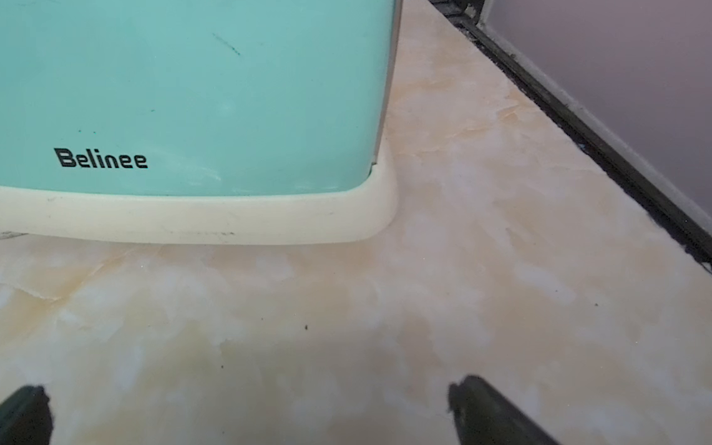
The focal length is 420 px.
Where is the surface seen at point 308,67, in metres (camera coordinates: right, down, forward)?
(-0.017, -0.051, 0.143)

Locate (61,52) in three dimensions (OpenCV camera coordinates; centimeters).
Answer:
(-10.5, -5.6, 12.5)

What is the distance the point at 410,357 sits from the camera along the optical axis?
0.675ft

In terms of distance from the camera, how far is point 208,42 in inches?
5.14

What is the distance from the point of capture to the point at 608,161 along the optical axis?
31.8cm

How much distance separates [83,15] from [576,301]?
0.245 m

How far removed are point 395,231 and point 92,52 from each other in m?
0.173

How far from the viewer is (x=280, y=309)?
209 mm

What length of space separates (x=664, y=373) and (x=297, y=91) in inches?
7.53

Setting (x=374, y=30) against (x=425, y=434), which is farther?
(x=425, y=434)

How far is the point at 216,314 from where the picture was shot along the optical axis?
7.93 inches

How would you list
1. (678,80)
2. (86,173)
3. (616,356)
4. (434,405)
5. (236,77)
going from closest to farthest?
(236,77) → (86,173) → (434,405) → (616,356) → (678,80)

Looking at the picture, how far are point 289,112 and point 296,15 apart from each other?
3.5 centimetres

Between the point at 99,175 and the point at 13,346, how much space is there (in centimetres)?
9.0

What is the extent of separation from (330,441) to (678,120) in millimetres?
274

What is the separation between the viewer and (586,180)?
29.4 cm

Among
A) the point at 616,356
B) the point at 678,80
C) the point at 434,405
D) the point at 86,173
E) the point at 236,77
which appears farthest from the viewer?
the point at 678,80

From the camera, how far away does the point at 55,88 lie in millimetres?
135

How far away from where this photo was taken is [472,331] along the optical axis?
0.218 meters

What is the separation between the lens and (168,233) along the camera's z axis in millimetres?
187

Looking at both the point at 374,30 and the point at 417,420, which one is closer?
the point at 374,30

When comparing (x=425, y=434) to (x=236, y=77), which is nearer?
(x=236, y=77)

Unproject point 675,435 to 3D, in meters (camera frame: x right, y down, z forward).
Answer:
(0.116, 0.074, 0.206)
